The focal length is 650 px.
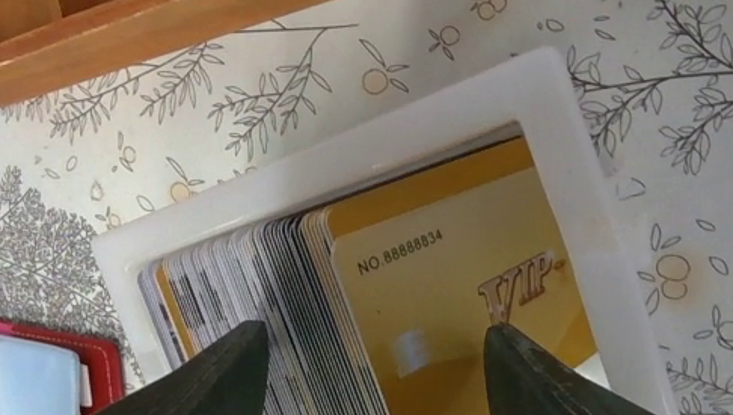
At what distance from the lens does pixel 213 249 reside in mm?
151

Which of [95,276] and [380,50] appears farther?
[95,276]

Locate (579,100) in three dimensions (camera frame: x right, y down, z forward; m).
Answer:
(0.061, -0.031, 0.188)

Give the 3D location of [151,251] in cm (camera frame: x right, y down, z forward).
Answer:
(-5.1, 1.1, 15.7)

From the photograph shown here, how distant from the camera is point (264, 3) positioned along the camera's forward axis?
0.654ft

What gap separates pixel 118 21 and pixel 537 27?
11.9 centimetres

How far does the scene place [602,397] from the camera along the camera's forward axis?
0.308 ft

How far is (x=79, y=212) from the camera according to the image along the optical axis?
0.27 m

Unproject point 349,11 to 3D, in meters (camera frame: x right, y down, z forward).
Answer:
(-0.005, -0.062, 0.211)

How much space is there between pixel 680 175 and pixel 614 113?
0.083ft

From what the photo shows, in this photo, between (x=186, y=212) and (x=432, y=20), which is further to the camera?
(x=432, y=20)

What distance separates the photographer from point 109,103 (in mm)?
254

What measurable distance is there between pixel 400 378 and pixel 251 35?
13.7 cm

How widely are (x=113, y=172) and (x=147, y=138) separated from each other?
0.02 m

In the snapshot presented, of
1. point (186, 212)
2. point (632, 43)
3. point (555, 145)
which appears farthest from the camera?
point (632, 43)

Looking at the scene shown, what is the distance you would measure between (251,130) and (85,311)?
116mm

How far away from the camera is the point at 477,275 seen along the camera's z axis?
0.15m

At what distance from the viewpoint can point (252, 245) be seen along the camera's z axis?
5.73 inches

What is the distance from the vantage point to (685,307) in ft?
0.61

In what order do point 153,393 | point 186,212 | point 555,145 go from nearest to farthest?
point 153,393 < point 555,145 < point 186,212

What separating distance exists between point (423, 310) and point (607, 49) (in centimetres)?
9.7

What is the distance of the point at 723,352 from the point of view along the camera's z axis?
7.21 inches
